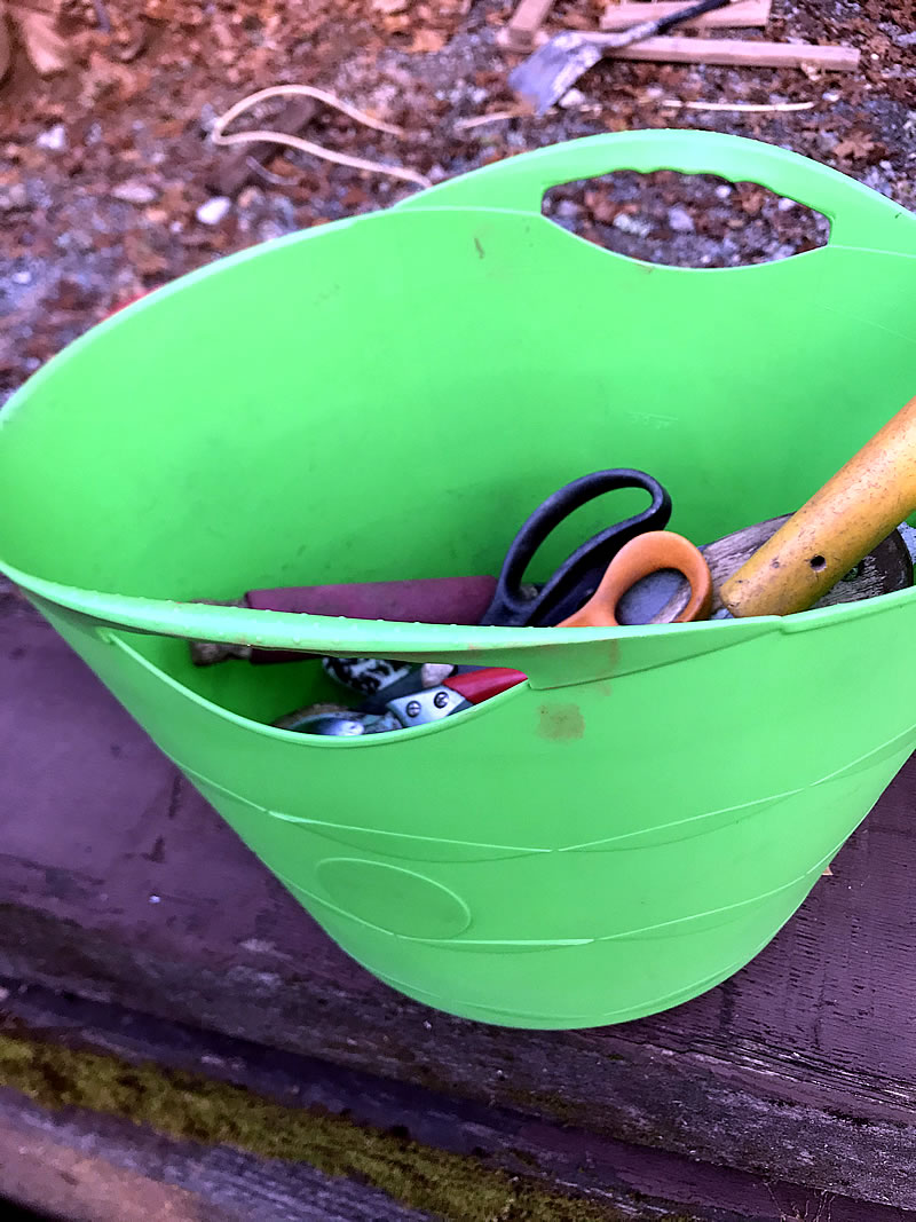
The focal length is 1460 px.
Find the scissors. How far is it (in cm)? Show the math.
Position in the image: (581, 560)
Edge pixels: (482, 623), (652, 477)
Size in the image = √((652 − 482)² + (623 − 477)²) = 224 px
Physical size ≈ 9.6 cm
Distance = focal length × physical size / size in the image = 1460 × 9.6 / 224 = 62.6 cm
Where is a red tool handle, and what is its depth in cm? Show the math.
Position in the image: (483, 682)
Edge pixels: (443, 686), (527, 676)
Size in the image = √((527 − 443)² + (686 − 676)²) = 85 px
Physical size ≈ 3.4 cm
Distance = focal length × physical size / size in the image = 1460 × 3.4 / 85 = 58.4 cm
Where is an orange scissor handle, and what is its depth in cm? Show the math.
Position in the image: (641, 567)
Edge pixels: (559, 624), (703, 558)
Size in the image = √((703 − 559)² + (624 − 558)²) = 158 px
Physical size ≈ 6.2 cm
Distance = focal length × physical size / size in the image = 1460 × 6.2 / 158 = 57.3 cm
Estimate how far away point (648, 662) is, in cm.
40.0
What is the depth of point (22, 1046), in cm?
69.8
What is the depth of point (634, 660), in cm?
39.8
